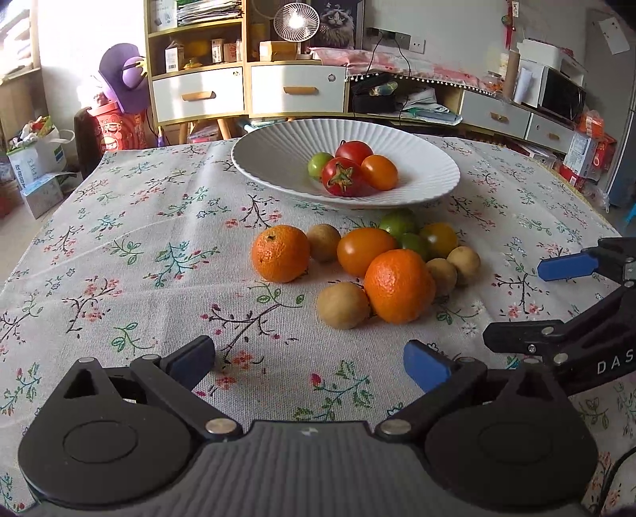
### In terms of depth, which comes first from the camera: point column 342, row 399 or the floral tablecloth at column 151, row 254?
Point column 342, row 399

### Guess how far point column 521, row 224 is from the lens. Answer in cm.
25.0cm

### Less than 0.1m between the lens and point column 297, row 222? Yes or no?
No

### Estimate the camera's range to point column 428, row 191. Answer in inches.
8.4in

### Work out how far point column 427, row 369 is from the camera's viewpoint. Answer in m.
0.109m

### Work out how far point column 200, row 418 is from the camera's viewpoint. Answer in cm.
6.2cm

